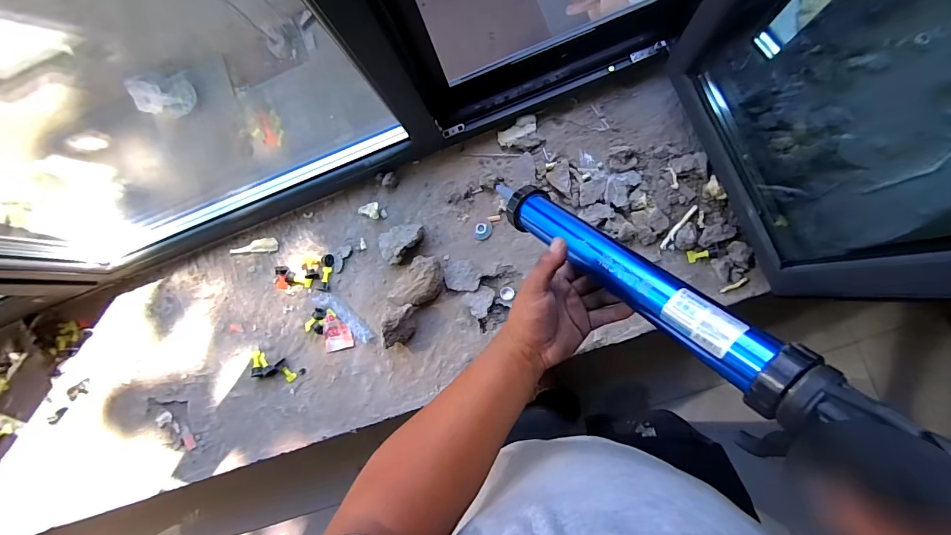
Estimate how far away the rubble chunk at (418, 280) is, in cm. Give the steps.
Opposite edges: (436, 257), (397, 306)
True size ~ 14.7 cm
Apparent size = sqrt((436 - 397)**2 + (306 - 257)**2) = 63 px
Focal length ~ 410 px
Distance = focal length * true size / apparent size = 410 * 14.7 / 63 = 95.7 cm
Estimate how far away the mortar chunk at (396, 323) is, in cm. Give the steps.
Opposite edges: (403, 305), (403, 344)
True size ~ 9.1 cm
Apparent size = 344 - 305 = 39 px
Distance = focal length * true size / apparent size = 410 * 9.1 / 39 = 95.7 cm
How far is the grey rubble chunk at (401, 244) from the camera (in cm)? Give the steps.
Opposite edges: (377, 239), (422, 239)
True size ~ 10.7 cm
Apparent size = 422 - 377 = 45 px
Distance = focal length * true size / apparent size = 410 * 10.7 / 45 = 97.5 cm
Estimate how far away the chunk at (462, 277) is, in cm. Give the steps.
Opposite edges: (443, 276), (482, 276)
True size ~ 9.0 cm
Apparent size = 482 - 443 = 39 px
Distance = focal length * true size / apparent size = 410 * 9.0 / 39 = 94.6 cm
